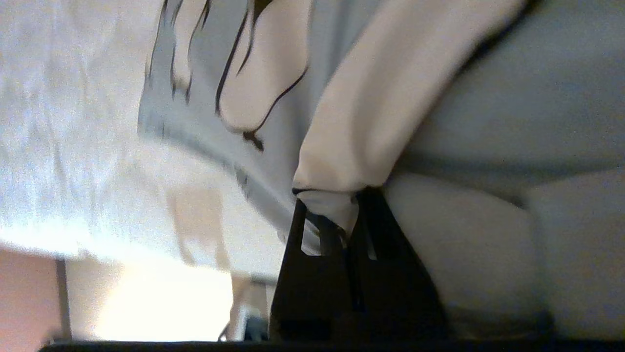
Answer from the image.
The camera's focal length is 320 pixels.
Relative to the camera, the spot at pixel [1, 169] sits at a depth of 0.906 m.
